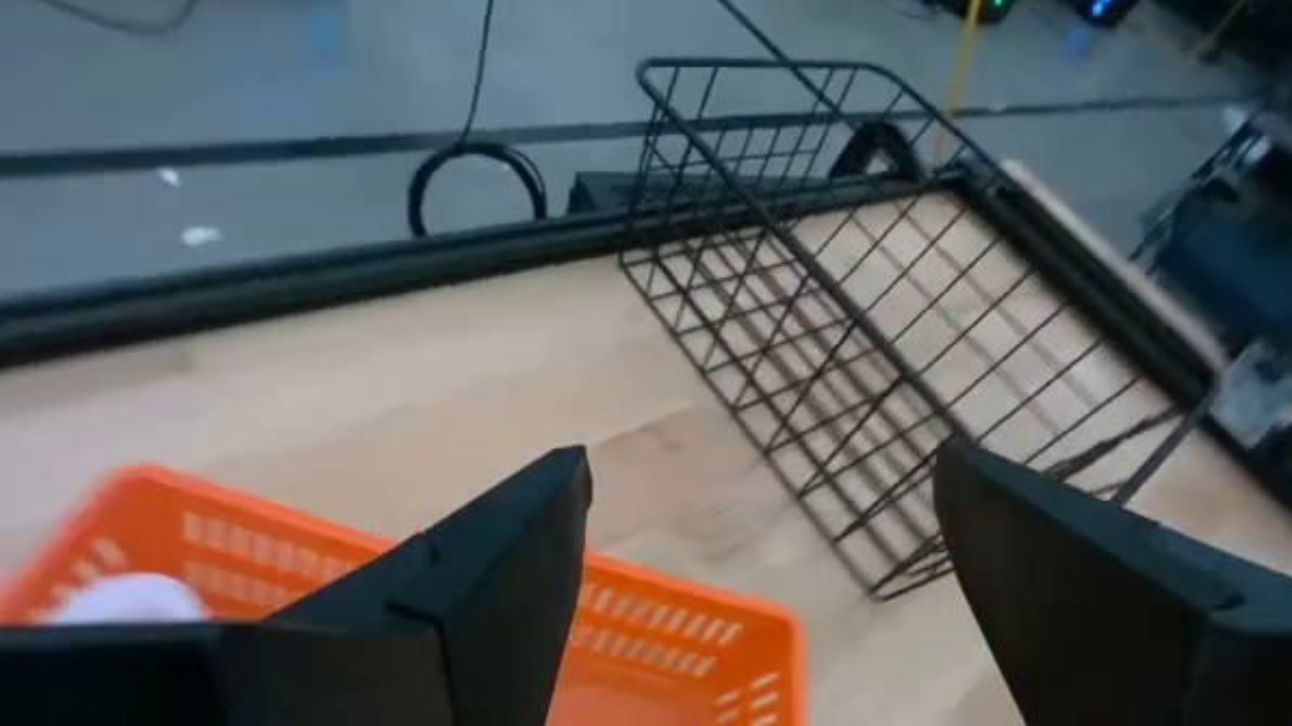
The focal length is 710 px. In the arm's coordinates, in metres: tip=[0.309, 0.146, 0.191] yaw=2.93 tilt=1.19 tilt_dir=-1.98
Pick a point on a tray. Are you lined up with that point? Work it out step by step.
Tray: at (651, 623)
Where the gripper would land if lowered straight down: below the picture
Gap right in the picture ≈ 0.041 m
Gap up in the picture ≈ 0.045 m
Picture right, in the arm's axes = (cos(yaw), sin(yaw)) = (cos(2.93), sin(2.93)) = (-0.978, 0.210)
Picture up, in the arm's axes = (-sin(yaw), cos(yaw)) = (-0.210, -0.978)
Move = gap right × picture right + gap up × picture up = 0.041 × (-0.978, 0.210) + 0.045 × (-0.210, -0.978) = (-0.050, -0.035) m
Target = tip + move = (0.309, 0.146) + (-0.050, -0.035) = (0.259, 0.111) m
Distance to move = √((-0.050)² + (-0.035)²) = 0.061 m
Lined up (within 0.02 m)? 0.061 ≥ 0.02, so no
